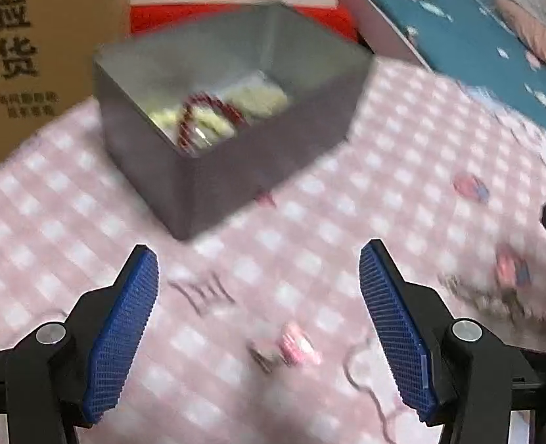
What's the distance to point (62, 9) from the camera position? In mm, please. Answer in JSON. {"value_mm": 634}
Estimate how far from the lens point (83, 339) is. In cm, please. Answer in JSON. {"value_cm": 7.7}
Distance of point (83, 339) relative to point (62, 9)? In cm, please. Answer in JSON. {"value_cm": 79.3}
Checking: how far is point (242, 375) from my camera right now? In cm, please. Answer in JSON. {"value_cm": 17.8}
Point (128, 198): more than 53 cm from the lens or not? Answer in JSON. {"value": false}
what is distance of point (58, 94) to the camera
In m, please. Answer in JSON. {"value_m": 0.794}
